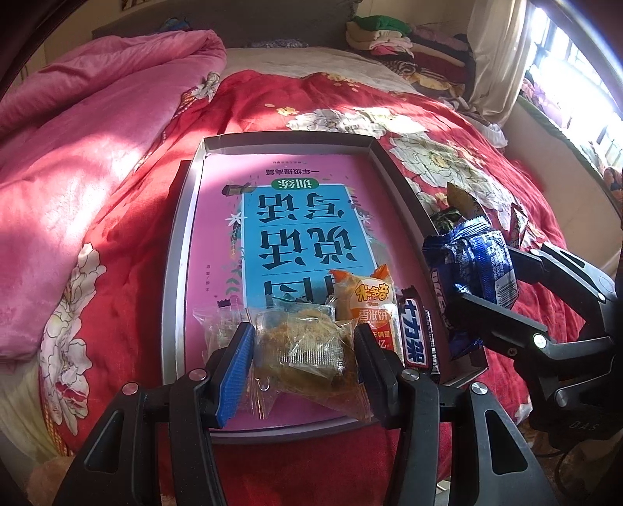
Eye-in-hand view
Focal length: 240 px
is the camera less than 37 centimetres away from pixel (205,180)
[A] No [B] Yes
B
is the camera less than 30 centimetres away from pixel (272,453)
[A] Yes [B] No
A
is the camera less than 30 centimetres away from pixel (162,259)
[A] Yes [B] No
A
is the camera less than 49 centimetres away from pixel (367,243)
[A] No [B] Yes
B
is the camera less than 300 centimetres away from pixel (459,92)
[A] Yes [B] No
A
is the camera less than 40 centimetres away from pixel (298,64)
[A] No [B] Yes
A
